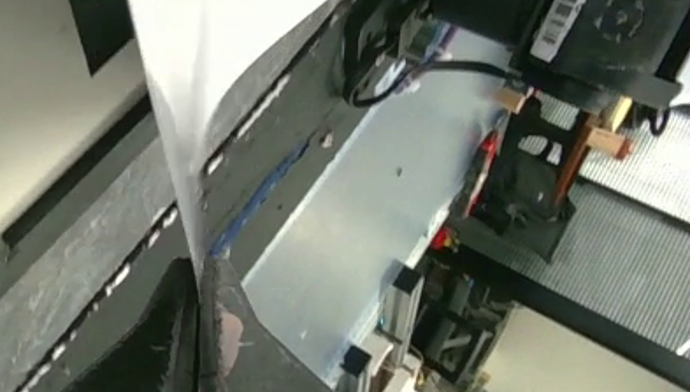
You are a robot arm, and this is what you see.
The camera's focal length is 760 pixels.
<question>Is the spot at (x=302, y=290) out past 400 millimeters from the camera?</question>
<answer>Yes</answer>
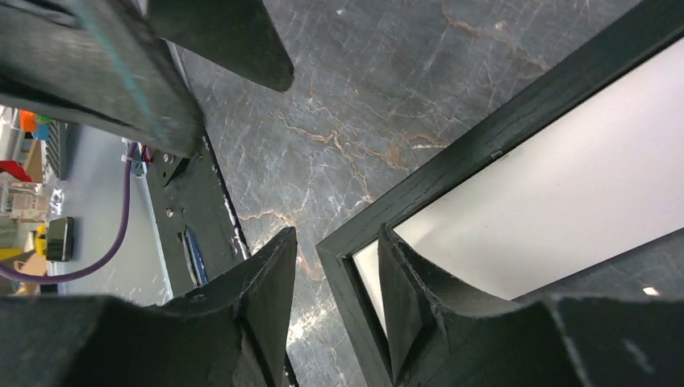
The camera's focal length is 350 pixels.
<question>Is the spot at (x=248, y=97) out past 690 millimeters from the camera?</question>
<answer>No</answer>
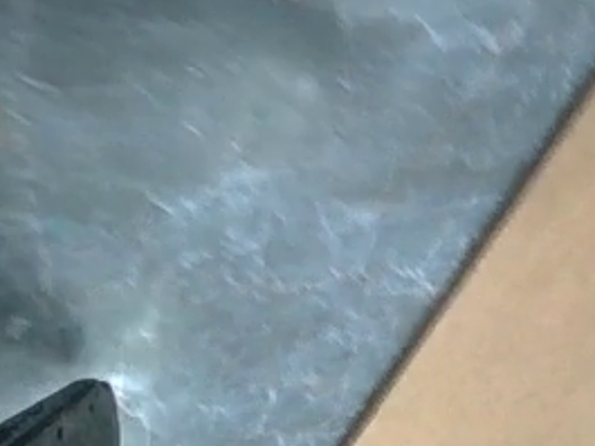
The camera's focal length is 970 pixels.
<question>Is the spot at (x=277, y=267) out past 400 millimeters from the camera?</question>
<answer>No</answer>
